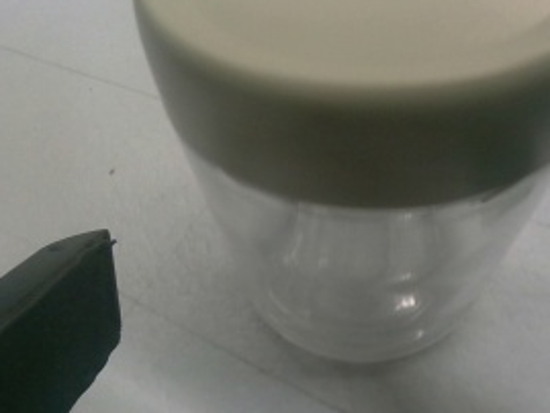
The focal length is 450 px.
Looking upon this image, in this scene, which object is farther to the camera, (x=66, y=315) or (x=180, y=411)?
(x=180, y=411)

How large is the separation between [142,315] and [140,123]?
101 millimetres

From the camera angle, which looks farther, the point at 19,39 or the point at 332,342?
the point at 19,39

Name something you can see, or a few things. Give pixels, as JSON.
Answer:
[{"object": "lid", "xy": [389, 70]}, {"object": "jar", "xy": [381, 270]}]

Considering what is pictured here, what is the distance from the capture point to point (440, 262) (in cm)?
15.8

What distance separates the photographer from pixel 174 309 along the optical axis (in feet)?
0.537

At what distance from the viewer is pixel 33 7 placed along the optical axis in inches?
11.61

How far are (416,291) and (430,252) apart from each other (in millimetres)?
16

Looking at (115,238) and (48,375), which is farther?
(115,238)

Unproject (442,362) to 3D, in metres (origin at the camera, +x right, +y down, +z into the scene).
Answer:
(0.055, 0.051, 0.141)

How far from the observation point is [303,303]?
6.16 inches

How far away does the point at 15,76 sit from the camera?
254 millimetres

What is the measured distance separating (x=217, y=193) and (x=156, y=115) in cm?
6.2

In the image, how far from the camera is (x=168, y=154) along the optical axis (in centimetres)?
20.8

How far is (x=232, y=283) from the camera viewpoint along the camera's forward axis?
0.167 m

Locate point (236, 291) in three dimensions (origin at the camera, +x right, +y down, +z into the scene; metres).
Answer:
(-0.014, 0.031, 0.165)

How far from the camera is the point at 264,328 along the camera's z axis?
6.12 inches
